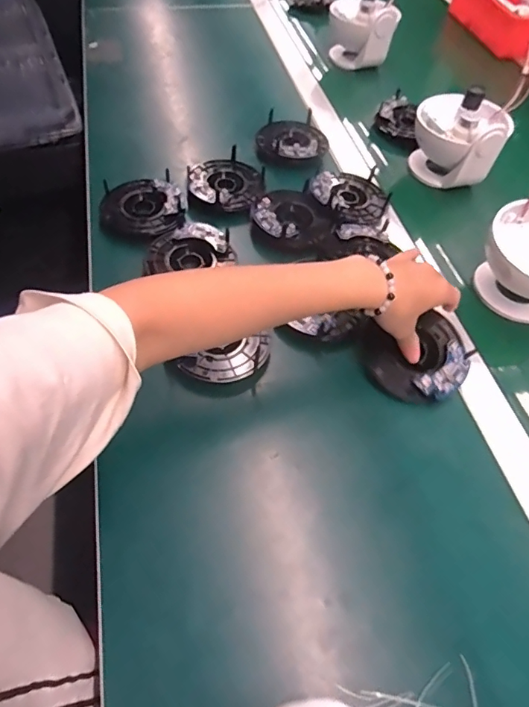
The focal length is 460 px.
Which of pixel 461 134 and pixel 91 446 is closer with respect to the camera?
pixel 91 446

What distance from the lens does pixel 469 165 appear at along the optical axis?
2.019ft

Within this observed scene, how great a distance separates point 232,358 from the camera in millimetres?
444

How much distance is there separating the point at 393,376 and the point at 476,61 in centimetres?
93.9

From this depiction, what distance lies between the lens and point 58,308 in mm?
264

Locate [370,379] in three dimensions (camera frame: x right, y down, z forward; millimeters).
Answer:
(101, 24, 460)

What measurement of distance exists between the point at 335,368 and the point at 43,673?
13.01 inches

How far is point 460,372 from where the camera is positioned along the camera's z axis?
1.505 feet

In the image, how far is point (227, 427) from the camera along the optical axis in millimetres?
439

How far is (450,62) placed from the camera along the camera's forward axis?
42.61 inches

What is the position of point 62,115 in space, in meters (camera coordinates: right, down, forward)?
(-0.346, -0.405, 0.754)

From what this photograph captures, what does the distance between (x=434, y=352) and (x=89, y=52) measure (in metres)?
0.805

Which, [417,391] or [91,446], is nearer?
[91,446]

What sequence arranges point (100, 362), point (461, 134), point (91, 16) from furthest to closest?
point (91, 16) > point (461, 134) > point (100, 362)

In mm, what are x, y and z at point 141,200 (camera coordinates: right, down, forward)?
(-156, -192, 566)

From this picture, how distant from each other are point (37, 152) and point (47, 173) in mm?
63

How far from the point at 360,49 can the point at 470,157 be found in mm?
372

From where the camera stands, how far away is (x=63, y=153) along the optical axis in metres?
0.795

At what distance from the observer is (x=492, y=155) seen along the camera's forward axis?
0.612 m

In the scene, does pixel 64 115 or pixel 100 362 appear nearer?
pixel 100 362

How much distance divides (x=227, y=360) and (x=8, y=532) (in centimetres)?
23.7

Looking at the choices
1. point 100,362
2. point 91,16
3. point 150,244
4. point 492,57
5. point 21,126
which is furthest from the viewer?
point 492,57

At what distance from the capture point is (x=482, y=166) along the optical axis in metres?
0.624
